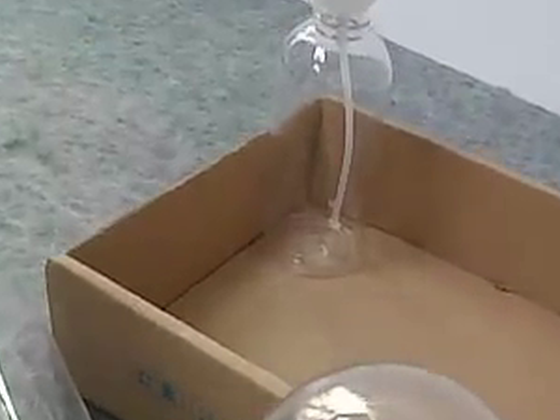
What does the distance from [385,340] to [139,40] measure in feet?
0.871

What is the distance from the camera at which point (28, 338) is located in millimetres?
292

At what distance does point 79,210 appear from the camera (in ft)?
1.233

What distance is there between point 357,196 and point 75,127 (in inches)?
6.24

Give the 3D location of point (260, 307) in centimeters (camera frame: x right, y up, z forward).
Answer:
(-0.8, -3.8, 33.2)

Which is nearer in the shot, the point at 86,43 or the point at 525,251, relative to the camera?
the point at 525,251

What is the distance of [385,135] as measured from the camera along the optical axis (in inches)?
13.83

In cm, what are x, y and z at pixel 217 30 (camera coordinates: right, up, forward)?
(-3.6, 10.7, 53.3)

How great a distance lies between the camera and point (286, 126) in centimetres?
32.3

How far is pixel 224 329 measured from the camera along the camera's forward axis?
32.0cm

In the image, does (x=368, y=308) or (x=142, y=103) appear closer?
(x=368, y=308)

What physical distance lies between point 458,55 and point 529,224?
0.218m

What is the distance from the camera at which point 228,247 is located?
0.346 meters

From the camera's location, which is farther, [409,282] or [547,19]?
[547,19]

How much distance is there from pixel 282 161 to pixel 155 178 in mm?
80

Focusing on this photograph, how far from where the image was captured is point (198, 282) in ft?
1.108

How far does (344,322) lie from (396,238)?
0.060 metres

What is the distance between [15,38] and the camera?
0.494 m

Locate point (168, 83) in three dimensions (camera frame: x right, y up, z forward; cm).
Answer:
(-5.8, 6.7, 47.3)

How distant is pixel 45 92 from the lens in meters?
0.451

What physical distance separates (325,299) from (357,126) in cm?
7.3
